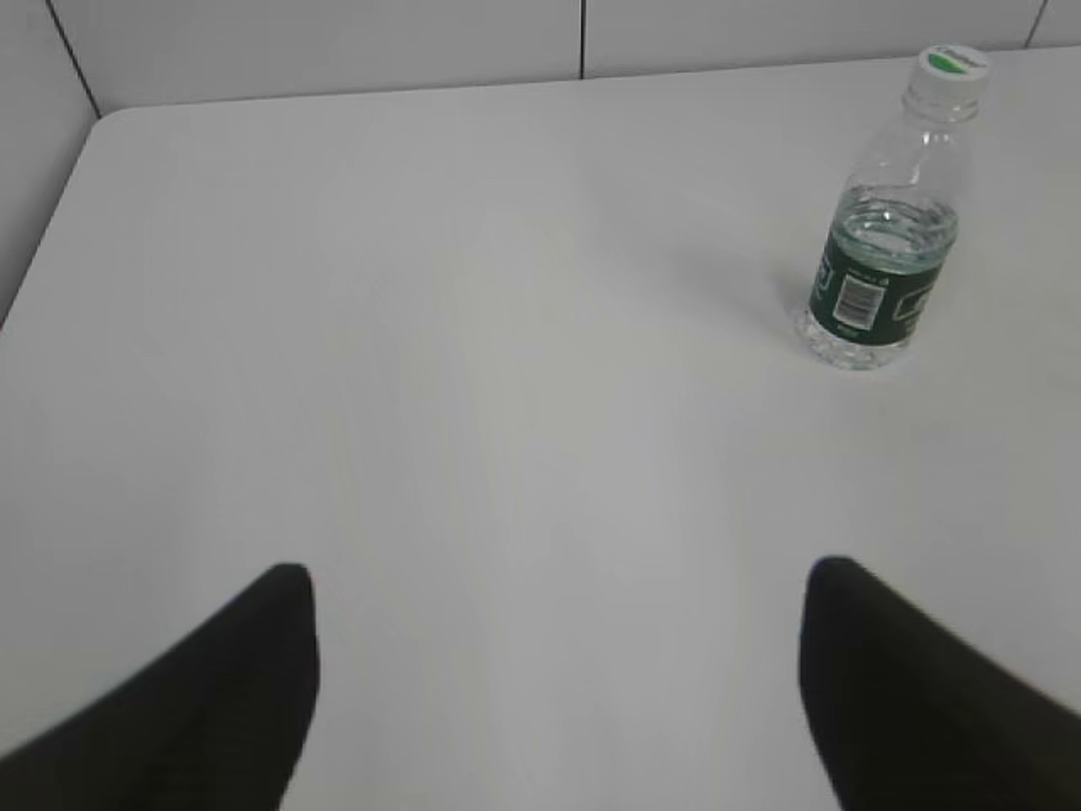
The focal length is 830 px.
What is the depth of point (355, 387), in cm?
47.7
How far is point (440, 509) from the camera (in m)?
0.419
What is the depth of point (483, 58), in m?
0.687
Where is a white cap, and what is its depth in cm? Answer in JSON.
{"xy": [951, 75], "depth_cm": 36.8}
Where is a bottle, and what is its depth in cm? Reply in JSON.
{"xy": [896, 220], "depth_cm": 41.7}
